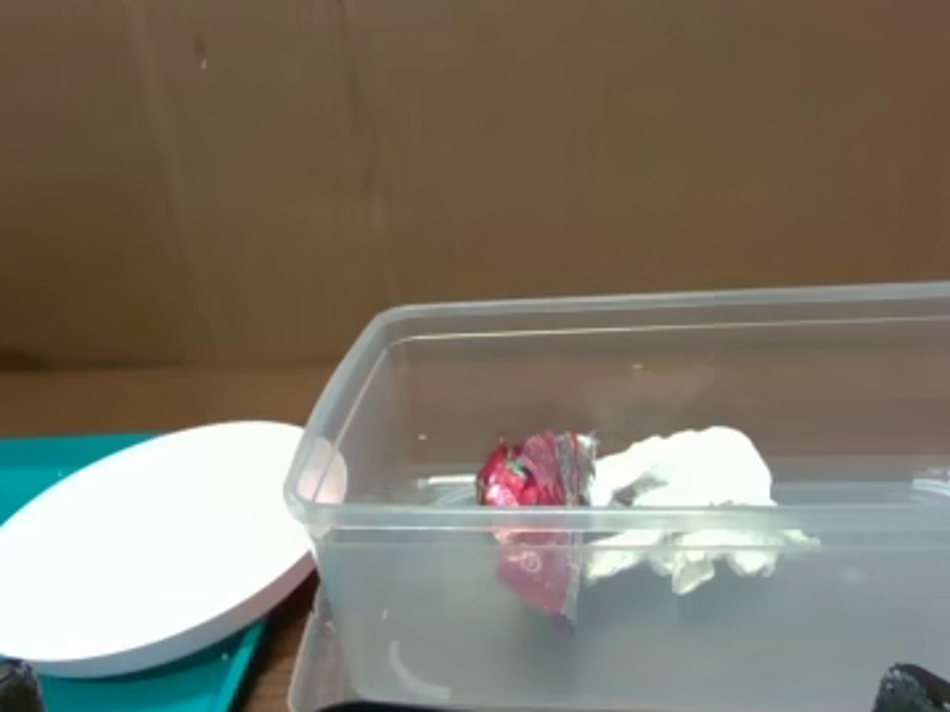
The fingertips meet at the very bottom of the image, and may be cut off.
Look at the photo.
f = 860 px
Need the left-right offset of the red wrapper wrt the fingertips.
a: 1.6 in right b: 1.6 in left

a

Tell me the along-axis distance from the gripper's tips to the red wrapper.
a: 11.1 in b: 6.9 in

a

